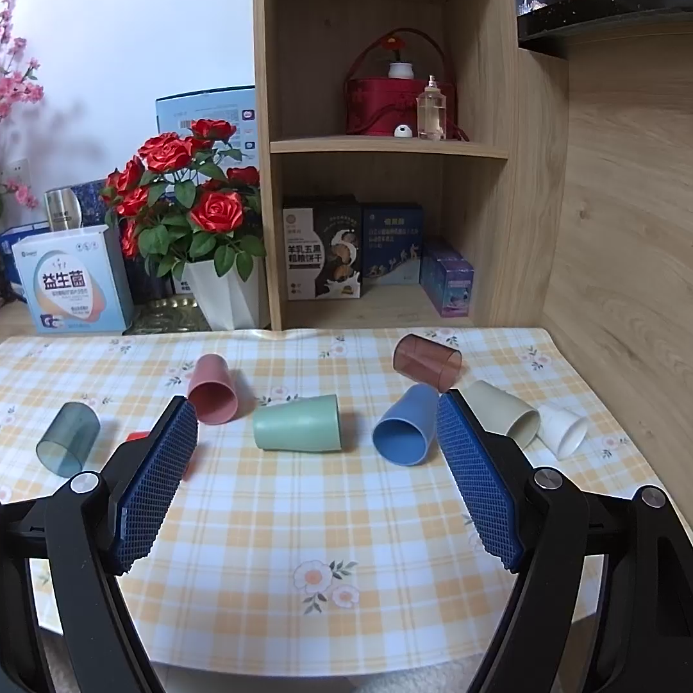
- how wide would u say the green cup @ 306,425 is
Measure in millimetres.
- Close to 63 millimeters.
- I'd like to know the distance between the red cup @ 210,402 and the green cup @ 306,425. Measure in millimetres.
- Somewhere around 170 millimeters.
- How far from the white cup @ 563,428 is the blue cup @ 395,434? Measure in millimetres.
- Around 223 millimeters.
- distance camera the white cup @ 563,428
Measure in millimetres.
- Depth: 413 millimeters.
